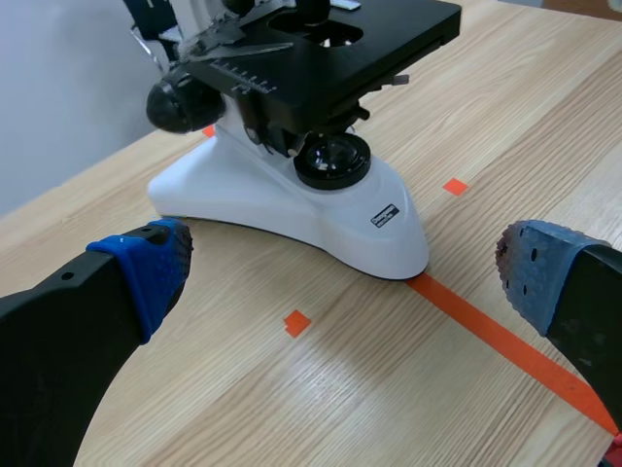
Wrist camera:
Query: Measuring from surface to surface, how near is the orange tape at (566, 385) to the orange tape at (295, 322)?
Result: 0.089 meters
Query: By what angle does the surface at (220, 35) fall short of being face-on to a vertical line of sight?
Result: 6°
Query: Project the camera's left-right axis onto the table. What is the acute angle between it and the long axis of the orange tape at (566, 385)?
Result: 49°
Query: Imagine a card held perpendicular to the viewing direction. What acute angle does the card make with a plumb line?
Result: 49°
